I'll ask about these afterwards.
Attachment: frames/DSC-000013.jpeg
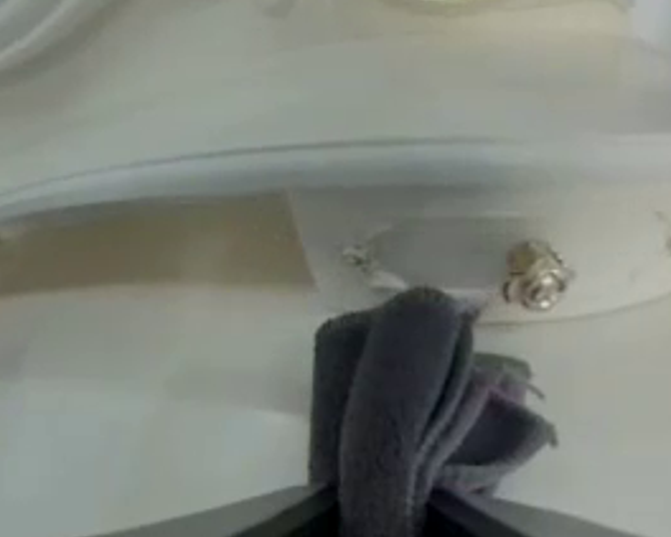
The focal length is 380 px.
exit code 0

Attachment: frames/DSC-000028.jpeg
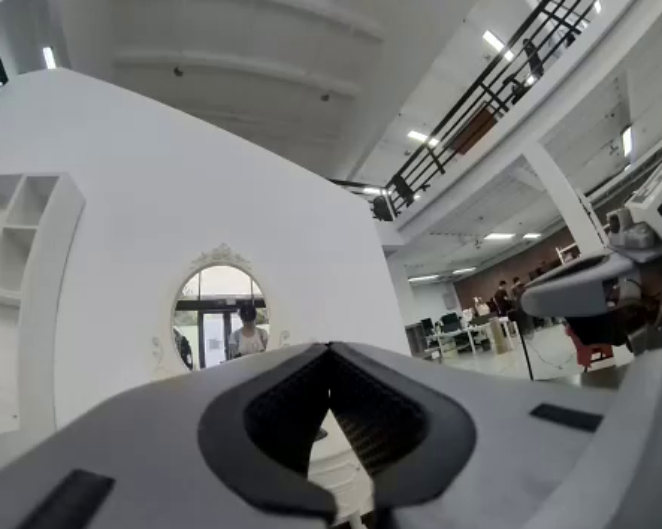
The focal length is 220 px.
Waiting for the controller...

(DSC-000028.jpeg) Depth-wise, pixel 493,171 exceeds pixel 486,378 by 227.3 cm.
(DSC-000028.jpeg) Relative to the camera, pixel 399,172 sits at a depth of 412.8 cm.
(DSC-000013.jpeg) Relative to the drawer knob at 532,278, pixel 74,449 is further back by 4.2 cm.
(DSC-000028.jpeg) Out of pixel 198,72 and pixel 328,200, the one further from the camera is pixel 198,72.
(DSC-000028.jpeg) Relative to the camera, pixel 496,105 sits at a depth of 226.3 cm.
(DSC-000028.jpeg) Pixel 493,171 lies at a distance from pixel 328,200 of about 234.0 cm.
